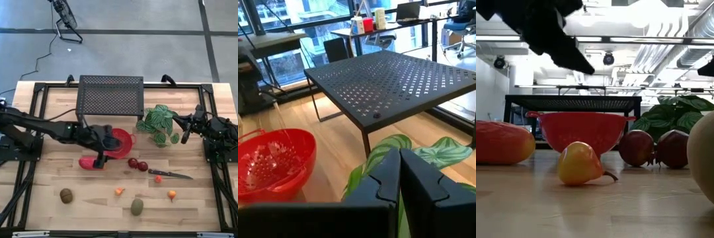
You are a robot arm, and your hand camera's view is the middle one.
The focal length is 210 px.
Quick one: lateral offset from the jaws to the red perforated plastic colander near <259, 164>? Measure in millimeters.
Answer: 211 millimeters to the left, approximately.
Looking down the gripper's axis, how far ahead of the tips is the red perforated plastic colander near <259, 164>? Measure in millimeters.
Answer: About 203 millimeters.
